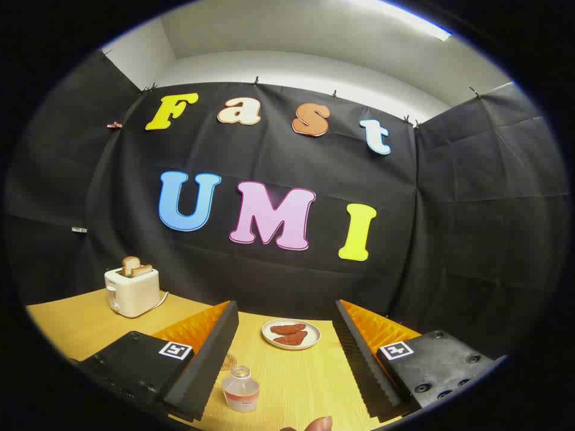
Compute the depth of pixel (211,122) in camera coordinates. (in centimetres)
84.3 cm.
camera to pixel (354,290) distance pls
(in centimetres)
78.9 cm.
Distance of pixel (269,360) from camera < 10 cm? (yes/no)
No.
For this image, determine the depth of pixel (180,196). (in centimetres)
80.2 cm.
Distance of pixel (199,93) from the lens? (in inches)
34.2 in.
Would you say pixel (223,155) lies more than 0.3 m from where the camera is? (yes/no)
Yes.
